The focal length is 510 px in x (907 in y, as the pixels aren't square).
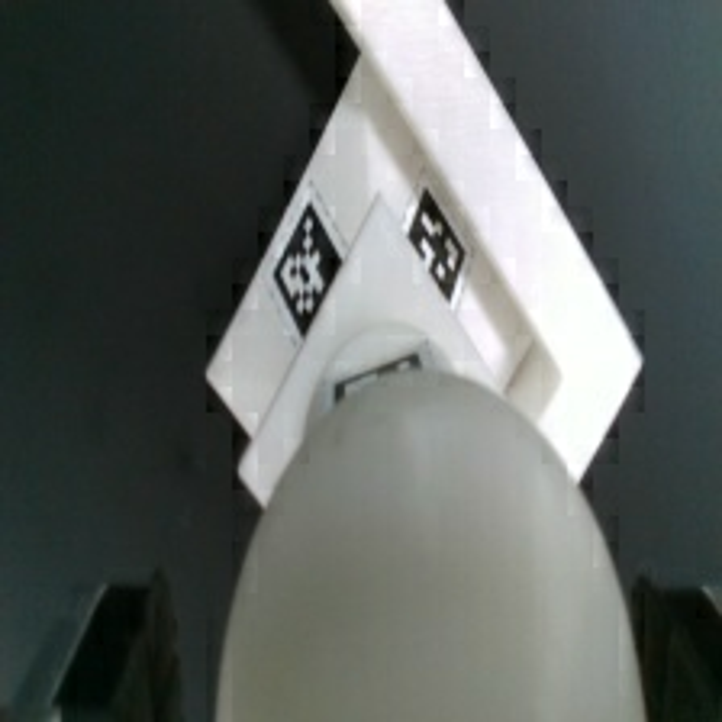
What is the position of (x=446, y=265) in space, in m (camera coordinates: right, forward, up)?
(0.029, 0.182, 0.018)

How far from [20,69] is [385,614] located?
0.175 meters

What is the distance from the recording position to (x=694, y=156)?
196 mm

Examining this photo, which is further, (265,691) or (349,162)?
(349,162)

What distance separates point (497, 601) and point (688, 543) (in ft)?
0.620

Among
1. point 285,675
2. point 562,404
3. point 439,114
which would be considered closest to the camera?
point 285,675

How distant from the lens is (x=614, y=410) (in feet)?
0.587

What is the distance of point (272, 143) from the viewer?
0.605ft

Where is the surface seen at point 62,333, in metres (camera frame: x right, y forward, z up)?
(-0.113, 0.190, 0.005)

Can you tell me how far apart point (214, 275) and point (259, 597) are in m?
0.123

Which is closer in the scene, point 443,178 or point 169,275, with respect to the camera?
point 443,178

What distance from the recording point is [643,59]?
18.9 cm

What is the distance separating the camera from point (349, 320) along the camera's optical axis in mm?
133

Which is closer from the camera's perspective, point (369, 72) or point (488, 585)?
point (488, 585)

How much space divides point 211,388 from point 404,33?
104 mm

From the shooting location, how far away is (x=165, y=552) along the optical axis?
0.673 ft

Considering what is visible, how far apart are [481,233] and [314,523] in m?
0.104

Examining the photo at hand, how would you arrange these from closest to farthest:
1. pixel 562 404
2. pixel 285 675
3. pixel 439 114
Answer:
pixel 285 675 → pixel 439 114 → pixel 562 404

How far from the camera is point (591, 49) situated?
0.615 ft

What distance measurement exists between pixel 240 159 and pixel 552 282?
112 mm

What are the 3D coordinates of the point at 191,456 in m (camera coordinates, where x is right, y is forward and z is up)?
(-0.068, 0.200, -0.022)

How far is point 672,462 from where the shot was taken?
0.704 ft

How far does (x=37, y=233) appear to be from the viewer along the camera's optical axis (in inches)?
7.24
